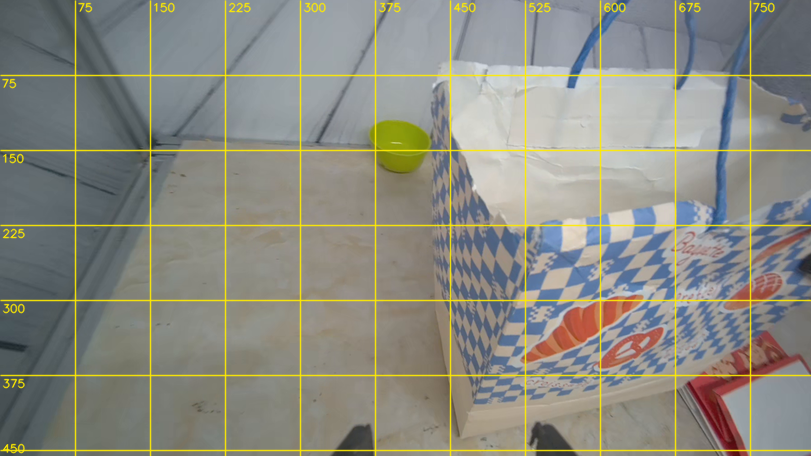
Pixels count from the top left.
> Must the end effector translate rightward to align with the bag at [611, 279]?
Yep
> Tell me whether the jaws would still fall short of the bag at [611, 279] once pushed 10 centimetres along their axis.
Nope
